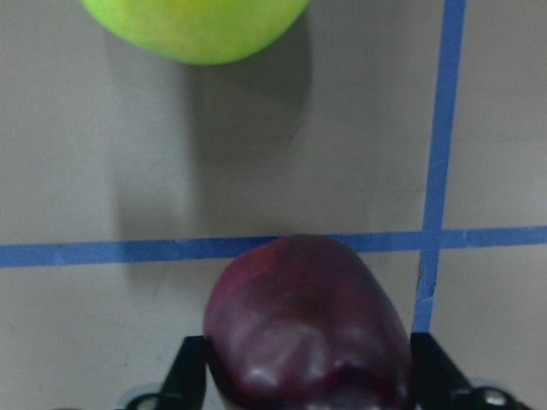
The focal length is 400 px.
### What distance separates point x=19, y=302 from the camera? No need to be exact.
0.18 m

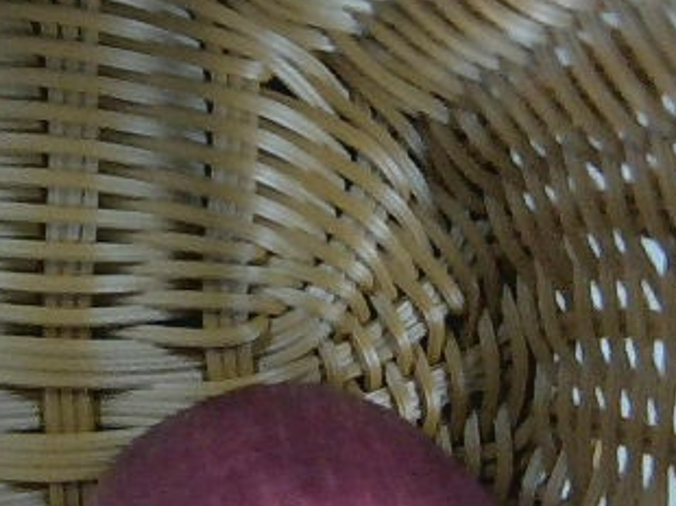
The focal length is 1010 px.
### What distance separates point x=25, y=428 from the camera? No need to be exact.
0.17 m

